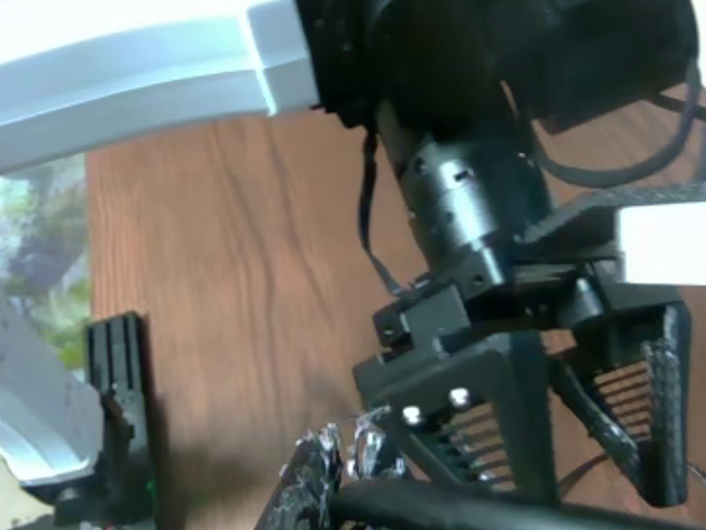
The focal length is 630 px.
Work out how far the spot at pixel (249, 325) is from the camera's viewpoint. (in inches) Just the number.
27.2
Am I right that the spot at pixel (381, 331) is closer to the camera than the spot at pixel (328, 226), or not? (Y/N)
Y
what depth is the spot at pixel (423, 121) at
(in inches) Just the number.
9.1
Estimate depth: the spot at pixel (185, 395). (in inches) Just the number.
25.7
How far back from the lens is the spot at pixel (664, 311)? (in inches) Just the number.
10.0
